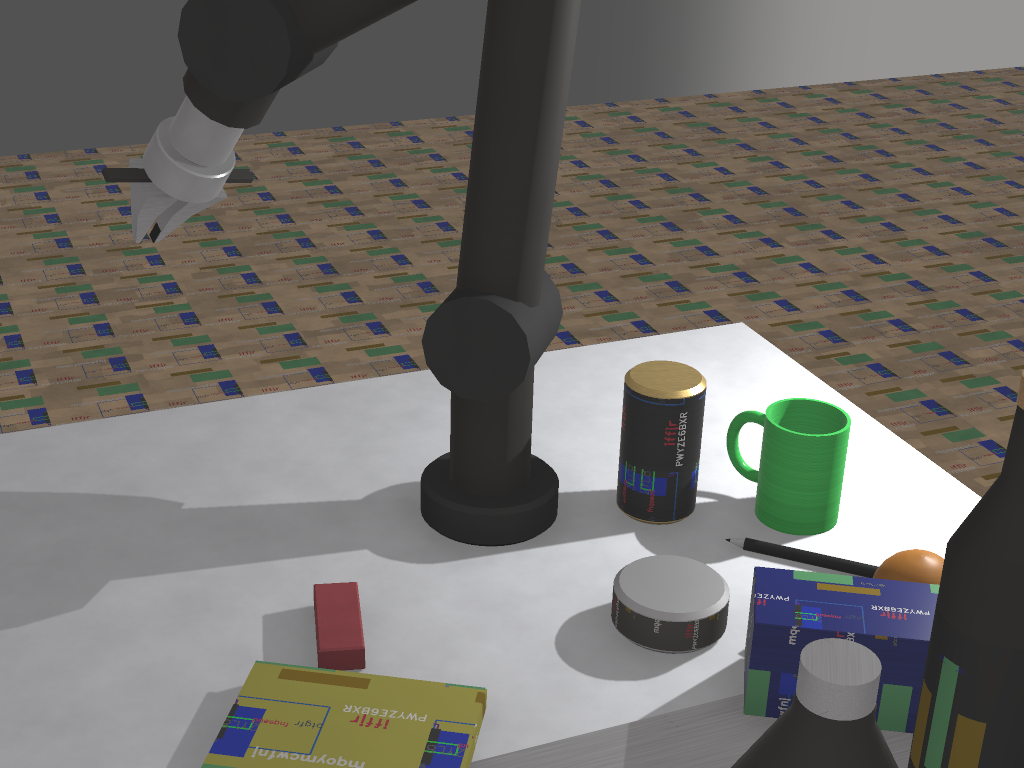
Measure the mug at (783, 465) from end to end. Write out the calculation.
True span ~ 11.0 cm
Opposite edges: (775, 529), (793, 398)
Apparent span = sqrt((793 - 775)**2 + (529 - 398)**2) = 132 px
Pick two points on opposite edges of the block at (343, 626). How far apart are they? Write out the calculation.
True span ~ 3.2 cm
Opposite edges: (316, 628), (361, 625)
Apparent span = sqrt((361 - 316)**2 + (628 - 625)**2) = 45 px
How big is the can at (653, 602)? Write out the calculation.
True span ~ 8.2 cm
Opposite edges: (612, 598), (727, 610)
Apparent span = sqrt((727 - 612)**2 + (610 - 598)**2) = 116 px
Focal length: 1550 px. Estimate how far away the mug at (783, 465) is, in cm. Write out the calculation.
Distance from the camera = focal length * true span / apparent span = 1550 * 11.0 / 132 = 129.2 cm
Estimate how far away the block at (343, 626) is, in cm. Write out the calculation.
Distance from the camera = focal length * true span / apparent span = 1550 * 3.2 / 45 = 110.2 cm
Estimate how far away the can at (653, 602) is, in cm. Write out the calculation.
Distance from the camera = focal length * true span / apparent span = 1550 * 8.2 / 116 = 109.6 cm
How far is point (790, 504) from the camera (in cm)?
125.8
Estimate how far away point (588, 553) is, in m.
1.233
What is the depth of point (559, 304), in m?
1.235
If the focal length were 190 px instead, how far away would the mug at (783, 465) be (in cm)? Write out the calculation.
Distance from the camera = focal length * true span / apparent span = 190 * 11.0 / 132 = 15.8 cm
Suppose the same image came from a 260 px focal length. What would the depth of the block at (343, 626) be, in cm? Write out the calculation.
Distance from the camera = focal length * true span / apparent span = 260 * 3.2 / 45 = 18.5 cm
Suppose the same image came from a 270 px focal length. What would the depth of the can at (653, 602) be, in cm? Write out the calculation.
Distance from the camera = focal length * true span / apparent span = 270 * 8.2 / 116 = 19.1 cm
